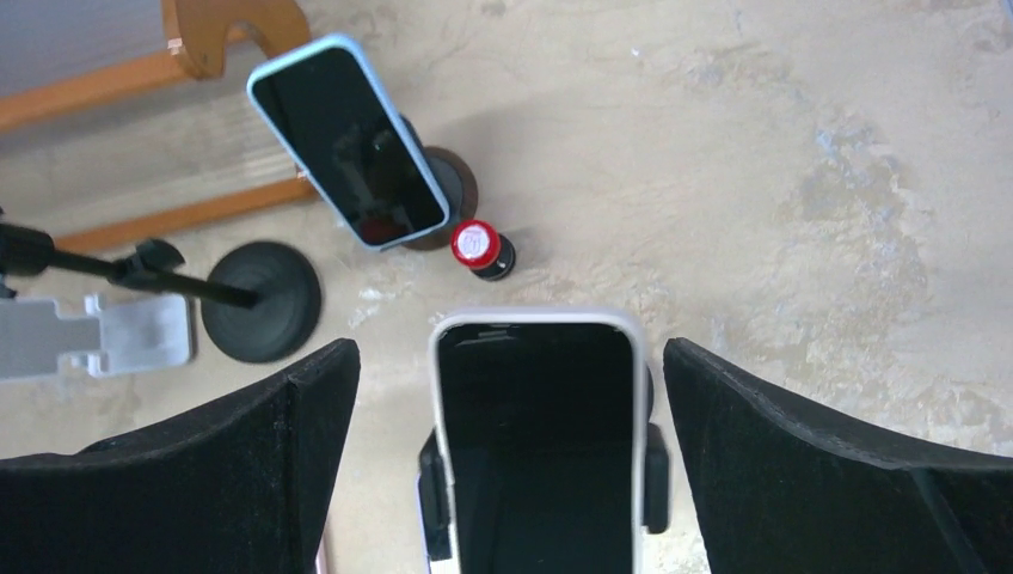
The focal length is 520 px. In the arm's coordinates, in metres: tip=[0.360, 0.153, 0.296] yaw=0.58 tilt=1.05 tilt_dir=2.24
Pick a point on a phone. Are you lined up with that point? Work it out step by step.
Phone: at (314, 89)
Going straight down, the gripper lands at: (526, 352)
Gap right in the image ≈ -0.142 m
Gap up in the image ≈ 0.163 m
Image right, in the arm's axes = (cos(yaw), sin(yaw)) = (cos(0.58), sin(0.58)) = (0.836, 0.548)
Image up, in the arm's axes = (-sin(yaw), cos(yaw)) = (-0.548, 0.836)
Move = gap right * image right + gap up * image up = -0.142 * (0.836, 0.548) + 0.163 * (-0.548, 0.836) = (-0.208, 0.058) m
New position = tip + move = (0.360, 0.153) + (-0.208, 0.058) = (0.152, 0.211) m
Length of the move = sqrt((-0.208)^2 + 0.058^2) = 0.216 m
Lined up (within 0.02 m)? 0.216 >= 0.02, so no
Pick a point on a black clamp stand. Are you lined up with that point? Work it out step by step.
Black clamp stand: at (258, 293)
Going straight down, the gripper lands at: (526, 352)
Gap right in the image ≈ -0.273 m
Gap up in the image ≈ 0.062 m
Image right, in the arm's axes = (cos(yaw), sin(yaw)) = (cos(0.58), sin(0.58)) = (0.836, 0.548)
Image up, in the arm's axes = (-sin(yaw), cos(yaw)) = (-0.548, 0.836)
Move = gap right * image right + gap up * image up = -0.273 * (0.836, 0.548) + 0.062 * (-0.548, 0.836) = (-0.262, -0.098) m
New position = tip + move = (0.360, 0.153) + (-0.262, -0.098) = (0.098, 0.055) m
Length of the move = sqrt((-0.262)^2 + (-0.098)^2) = 0.280 m
Lined up (within 0.02 m)? 0.280 >= 0.02, so no
